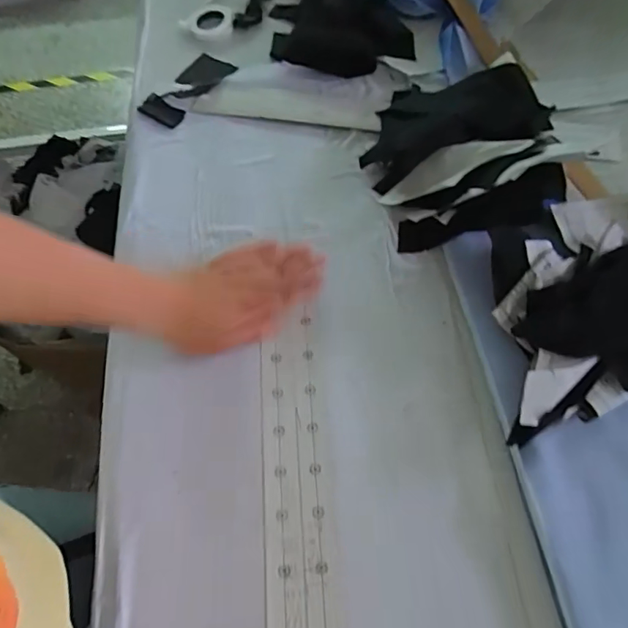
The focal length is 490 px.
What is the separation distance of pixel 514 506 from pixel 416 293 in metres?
0.20

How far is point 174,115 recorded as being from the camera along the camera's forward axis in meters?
0.60

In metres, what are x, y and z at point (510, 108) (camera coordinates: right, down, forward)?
(0.197, -0.205, 0.489)

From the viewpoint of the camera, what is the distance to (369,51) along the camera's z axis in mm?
601

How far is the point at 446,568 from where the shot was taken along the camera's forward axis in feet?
1.19

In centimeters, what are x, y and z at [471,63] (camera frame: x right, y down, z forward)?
(19.7, -31.4, 61.3)

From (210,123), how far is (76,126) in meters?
1.58

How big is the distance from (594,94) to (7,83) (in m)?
2.22

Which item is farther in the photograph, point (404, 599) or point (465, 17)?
point (465, 17)

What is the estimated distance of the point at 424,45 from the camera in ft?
2.03

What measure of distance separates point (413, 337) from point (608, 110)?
37.0 cm

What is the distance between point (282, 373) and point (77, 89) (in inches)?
78.81

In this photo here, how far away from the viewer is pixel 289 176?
0.55 m

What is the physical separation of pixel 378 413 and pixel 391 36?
0.47 meters

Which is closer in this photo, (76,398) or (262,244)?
(262,244)

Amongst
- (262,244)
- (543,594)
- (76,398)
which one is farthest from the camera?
(76,398)

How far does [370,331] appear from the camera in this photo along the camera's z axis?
458 millimetres

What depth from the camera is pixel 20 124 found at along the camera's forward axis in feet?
6.34

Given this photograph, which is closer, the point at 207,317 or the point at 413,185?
the point at 207,317

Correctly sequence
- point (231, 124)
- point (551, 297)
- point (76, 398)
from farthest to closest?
point (76, 398) > point (231, 124) > point (551, 297)

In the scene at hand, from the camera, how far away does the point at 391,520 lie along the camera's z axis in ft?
1.27

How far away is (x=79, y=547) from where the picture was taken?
0.48m

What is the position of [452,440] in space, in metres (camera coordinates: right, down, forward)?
(0.114, 0.105, 0.403)
